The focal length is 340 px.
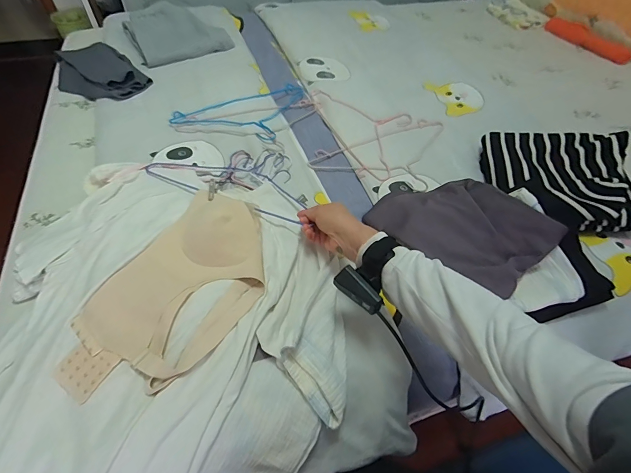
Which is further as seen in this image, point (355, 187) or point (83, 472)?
point (355, 187)

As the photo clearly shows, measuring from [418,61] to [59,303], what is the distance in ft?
3.766

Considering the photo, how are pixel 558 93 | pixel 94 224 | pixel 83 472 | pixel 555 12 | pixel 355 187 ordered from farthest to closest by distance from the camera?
pixel 555 12
pixel 558 93
pixel 355 187
pixel 94 224
pixel 83 472

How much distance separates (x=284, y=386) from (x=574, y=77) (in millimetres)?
1306

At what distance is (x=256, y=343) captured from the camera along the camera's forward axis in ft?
1.626

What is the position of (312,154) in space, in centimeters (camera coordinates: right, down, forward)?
(-0.7, -19.6, 81.1)

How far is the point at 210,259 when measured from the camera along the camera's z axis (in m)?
0.558

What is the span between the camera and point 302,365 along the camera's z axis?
47.9 cm

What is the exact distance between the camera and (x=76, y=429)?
43.9 centimetres

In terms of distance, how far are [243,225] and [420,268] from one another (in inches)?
11.98

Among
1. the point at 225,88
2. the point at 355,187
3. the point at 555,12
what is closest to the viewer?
the point at 355,187

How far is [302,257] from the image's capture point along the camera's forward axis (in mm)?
571

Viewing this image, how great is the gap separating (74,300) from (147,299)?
12.0 cm

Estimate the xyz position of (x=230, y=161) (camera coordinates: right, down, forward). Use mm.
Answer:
(-192, -168, 764)

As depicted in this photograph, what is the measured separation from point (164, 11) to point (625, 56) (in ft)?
5.320

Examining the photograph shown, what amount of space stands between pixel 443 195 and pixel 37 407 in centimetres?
73.1

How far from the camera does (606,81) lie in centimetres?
111.7

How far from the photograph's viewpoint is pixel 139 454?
421 mm

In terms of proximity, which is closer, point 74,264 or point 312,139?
point 74,264

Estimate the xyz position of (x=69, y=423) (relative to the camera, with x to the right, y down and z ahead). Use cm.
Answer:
(-32.1, 24.4, 44.2)

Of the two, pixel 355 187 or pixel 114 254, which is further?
pixel 355 187

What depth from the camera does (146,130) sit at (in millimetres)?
818

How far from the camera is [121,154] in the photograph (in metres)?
0.772
